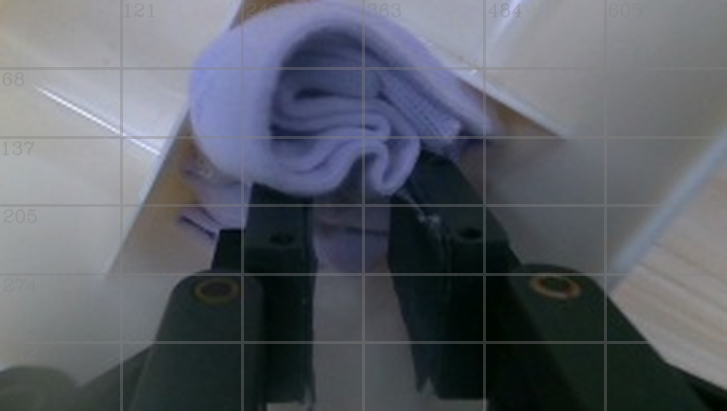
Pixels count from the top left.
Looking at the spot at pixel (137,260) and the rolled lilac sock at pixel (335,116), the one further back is the spot at pixel (137,260).
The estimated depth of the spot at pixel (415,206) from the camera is 8.9 cm.
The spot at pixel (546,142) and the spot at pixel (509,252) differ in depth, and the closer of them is the spot at pixel (509,252).
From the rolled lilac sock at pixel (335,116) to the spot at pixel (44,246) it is 6.0 cm.
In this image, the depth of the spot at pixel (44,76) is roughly 13.6 cm.
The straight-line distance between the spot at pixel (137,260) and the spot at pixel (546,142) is 8.1 cm.
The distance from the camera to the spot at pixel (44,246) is 10.3 cm.
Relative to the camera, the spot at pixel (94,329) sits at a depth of 9.4 cm.
